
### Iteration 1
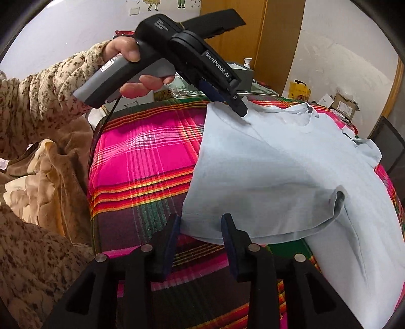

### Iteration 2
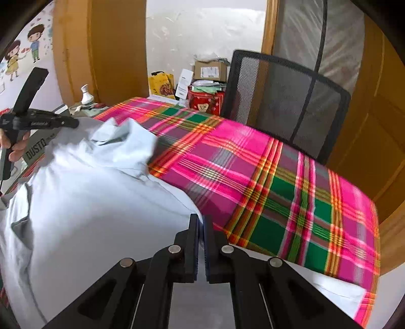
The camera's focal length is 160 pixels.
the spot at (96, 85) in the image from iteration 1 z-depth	122 millimetres
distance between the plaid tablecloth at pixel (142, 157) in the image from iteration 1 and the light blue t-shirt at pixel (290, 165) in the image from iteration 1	174 millimetres
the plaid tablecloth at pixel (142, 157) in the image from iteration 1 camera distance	169 millimetres
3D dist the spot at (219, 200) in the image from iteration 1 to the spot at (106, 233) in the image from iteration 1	106 millimetres
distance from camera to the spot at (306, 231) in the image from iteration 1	122 millimetres
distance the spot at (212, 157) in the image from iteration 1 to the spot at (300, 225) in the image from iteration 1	118 millimetres
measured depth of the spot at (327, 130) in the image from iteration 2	372 millimetres
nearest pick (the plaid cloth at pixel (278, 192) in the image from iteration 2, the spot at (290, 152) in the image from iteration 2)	the plaid cloth at pixel (278, 192) in the image from iteration 2
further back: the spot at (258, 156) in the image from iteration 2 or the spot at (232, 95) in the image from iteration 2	the spot at (232, 95) in the image from iteration 2
